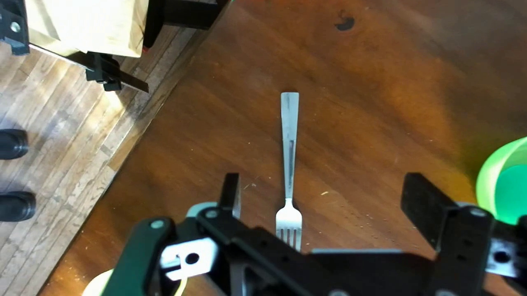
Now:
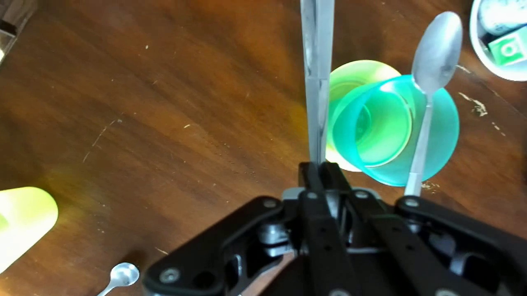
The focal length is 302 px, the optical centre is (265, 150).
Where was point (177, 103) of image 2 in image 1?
[315, 168]
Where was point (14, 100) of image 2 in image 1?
[156, 162]
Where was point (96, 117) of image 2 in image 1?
hidden
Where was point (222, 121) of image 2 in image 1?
[364, 188]
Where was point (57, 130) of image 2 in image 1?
[192, 193]
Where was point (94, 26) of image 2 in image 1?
[235, 90]
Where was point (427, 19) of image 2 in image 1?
out of view
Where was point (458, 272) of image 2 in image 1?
on the gripper
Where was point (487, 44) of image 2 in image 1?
out of view
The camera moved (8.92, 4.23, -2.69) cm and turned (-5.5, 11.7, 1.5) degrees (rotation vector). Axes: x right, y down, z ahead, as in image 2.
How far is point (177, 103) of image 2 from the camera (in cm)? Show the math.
In image 1: (315, 168)
Lens distortion: small
With the camera's turn undone = (315, 168) rotated by (5.5, -11.7, -1.5) degrees = (253, 138)
Parallax in x = 253 - 177 = 76 px
Pixels from centre = 253 - 265 = -12 px
Depth = (focal length * move right - pixels from centre * move ahead) / parallax = (302 * 8.92 - (-12) * (-2.69)) / 76 = (2693.84 - 32.28) / 76 = 2661.56 / 76 = 35.0 cm
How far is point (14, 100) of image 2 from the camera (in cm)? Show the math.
In image 1: (156, 162)
Lens distortion: small
With the camera's turn undone = (156, 162) rotated by (5.5, -11.7, -1.5) degrees = (80, 137)
Parallax in x = 80 - 14 = 66 px
Pixels from centre = 80 - 265 = -185 px
Depth = (focal length * move right - pixels from centre * move ahead) / parallax = (302 * 8.92 - (-185) * (-2.69)) / 66 = (2693.84 - 497.65) / 66 = 2196.19 / 66 = 33.3 cm
